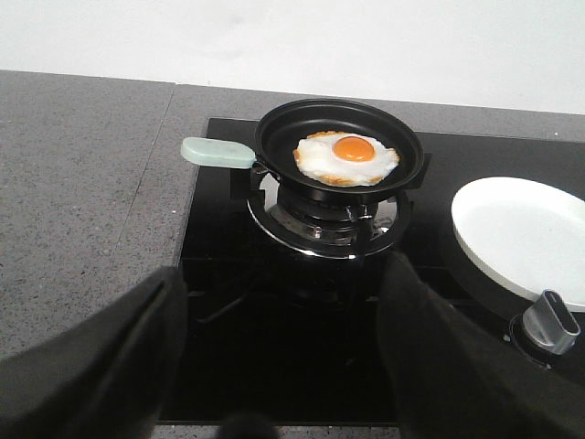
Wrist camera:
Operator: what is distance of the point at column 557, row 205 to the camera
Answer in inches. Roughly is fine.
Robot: 20 inches
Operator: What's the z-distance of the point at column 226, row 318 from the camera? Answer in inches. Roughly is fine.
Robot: 14 inches
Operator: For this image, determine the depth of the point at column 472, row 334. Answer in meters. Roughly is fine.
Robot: 0.08 meters
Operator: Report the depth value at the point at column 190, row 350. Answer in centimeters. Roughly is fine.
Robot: 34 centimeters
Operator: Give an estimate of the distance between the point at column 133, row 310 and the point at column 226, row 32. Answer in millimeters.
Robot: 610 millimeters
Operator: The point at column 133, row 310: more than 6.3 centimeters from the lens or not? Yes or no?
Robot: yes
